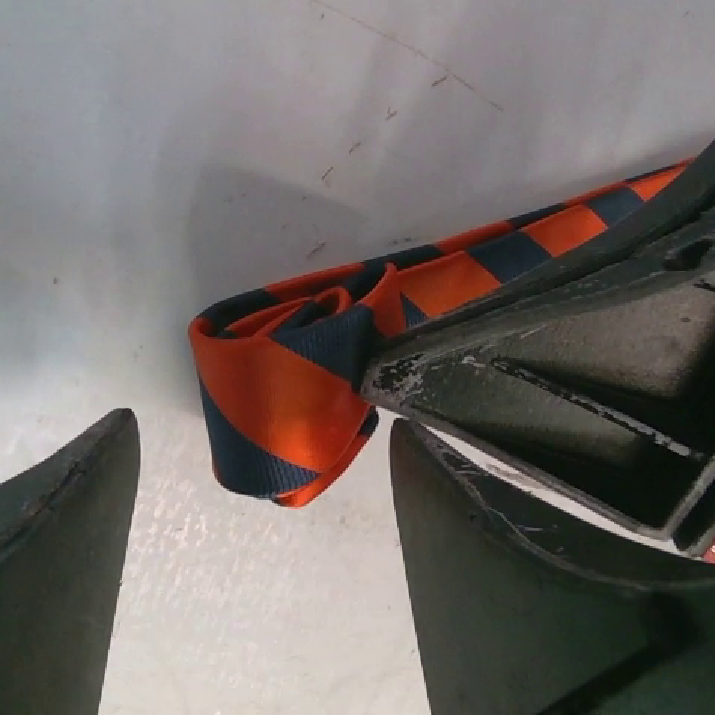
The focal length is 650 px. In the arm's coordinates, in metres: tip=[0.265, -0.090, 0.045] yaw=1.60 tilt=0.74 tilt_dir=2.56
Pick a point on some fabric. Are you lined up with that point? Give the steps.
Fabric: at (285, 339)
Spot straight below the gripper: (253, 427)
Offset right in the image ≈ 0.008 m
Offset up in the image ≈ 0.021 m
Image right, in the arm's axes = (cos(yaw), sin(yaw)) = (cos(1.60), sin(1.60)) = (-0.029, 1.000)
Image up, in the arm's axes = (-sin(yaw), cos(yaw)) = (-1.000, -0.029)
Move = offset right × image right + offset up × image up = 0.008 × (-0.029, 1.000) + 0.021 × (-1.000, -0.029) = (-0.021, 0.007) m
Target = tip + move = (0.265, -0.090) + (-0.021, 0.007) = (0.244, -0.083) m
Length of the move = √((-0.021)² + 0.007²) = 0.022 m
Lined up (within 0.02 m)? 0.022 ≥ 0.02, so no
